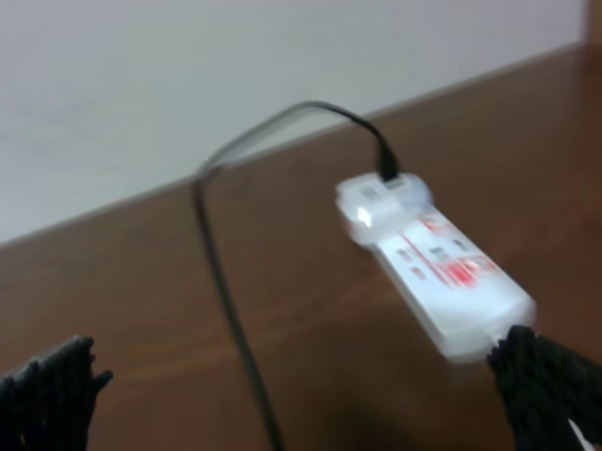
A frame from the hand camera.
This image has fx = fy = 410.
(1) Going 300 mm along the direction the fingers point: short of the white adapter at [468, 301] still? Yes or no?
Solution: No
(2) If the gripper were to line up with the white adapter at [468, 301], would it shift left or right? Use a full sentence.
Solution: The lateral correction needed for the white adapter at [468, 301] is to the right.
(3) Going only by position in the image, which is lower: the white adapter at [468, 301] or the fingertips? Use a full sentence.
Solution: In the image, the fingertips appear lower than the white adapter at [468, 301].
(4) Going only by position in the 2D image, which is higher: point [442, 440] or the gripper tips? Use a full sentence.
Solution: The gripper tips are higher in the 2D image.
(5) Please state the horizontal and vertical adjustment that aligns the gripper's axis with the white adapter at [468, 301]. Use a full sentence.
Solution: In gripper coordinates, pointing the fingers straight at the white adapter at [468, 301] calls for a shift of 115 mm right and 80 mm down.
